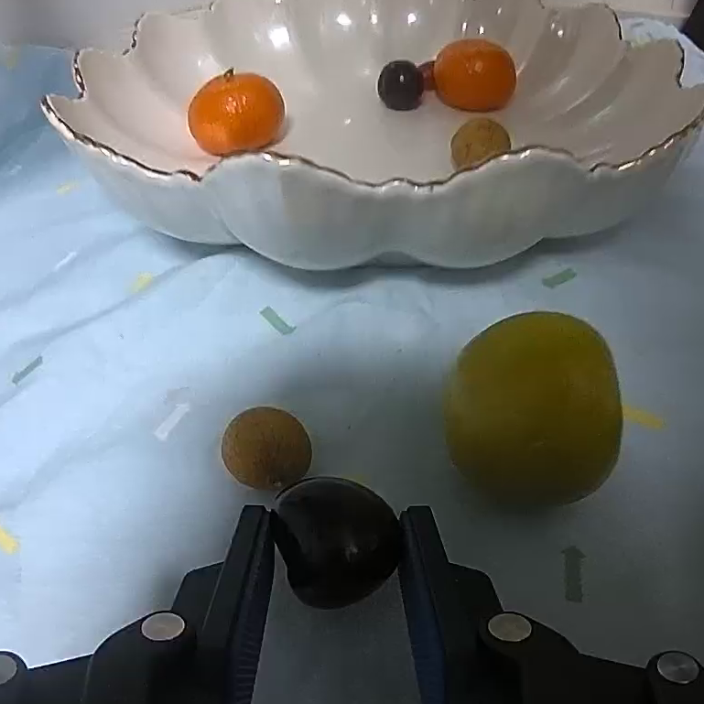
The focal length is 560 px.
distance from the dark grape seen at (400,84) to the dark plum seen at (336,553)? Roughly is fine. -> 25 cm
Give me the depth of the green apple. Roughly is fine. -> 11 cm
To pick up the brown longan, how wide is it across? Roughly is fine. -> 2 cm
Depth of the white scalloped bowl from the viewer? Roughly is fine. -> 14 cm
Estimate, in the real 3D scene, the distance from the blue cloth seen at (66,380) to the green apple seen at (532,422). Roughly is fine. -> 14 cm
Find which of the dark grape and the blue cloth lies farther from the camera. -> The dark grape
